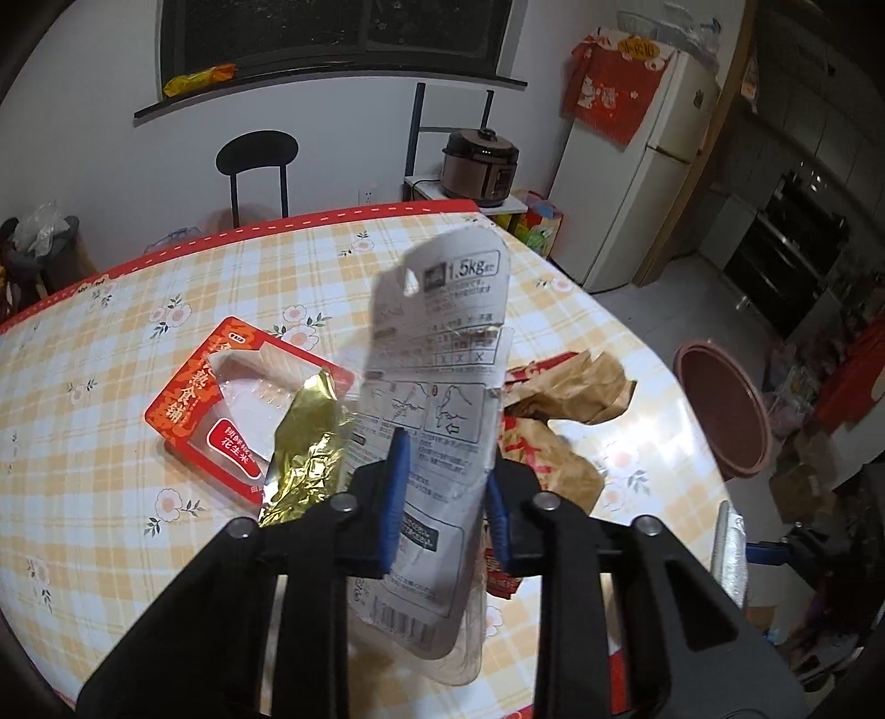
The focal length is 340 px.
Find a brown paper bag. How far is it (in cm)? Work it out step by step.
Location: (588, 390)
Opposite edges: (568, 419), (572, 356)
Size in pixels = √((572 - 568)² + (419 - 356)²) = 63 px
True size ≈ 4.0 cm
Depth = focal length · true size / size in pixels = 340 · 4.0 / 63 = 21.6 cm
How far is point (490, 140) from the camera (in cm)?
105.0
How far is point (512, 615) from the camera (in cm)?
19.2
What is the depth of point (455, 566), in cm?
9.2
